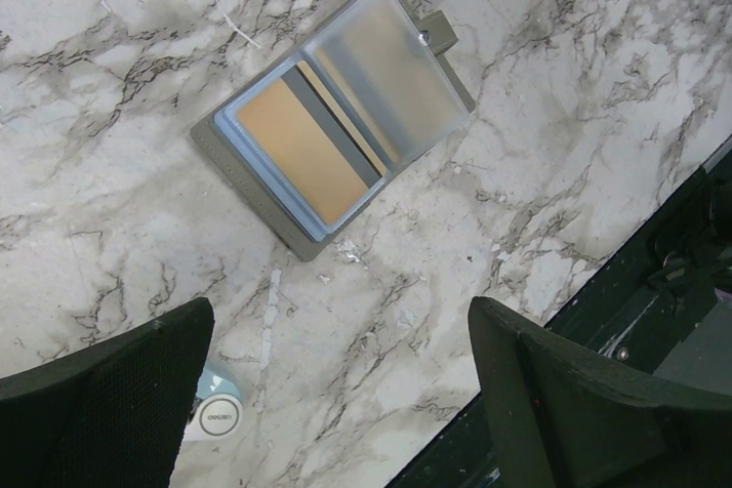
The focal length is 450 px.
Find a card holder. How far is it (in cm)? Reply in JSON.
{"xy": [311, 138], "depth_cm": 26.6}
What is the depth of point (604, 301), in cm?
39.2
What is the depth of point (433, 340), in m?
0.325
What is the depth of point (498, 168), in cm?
33.9
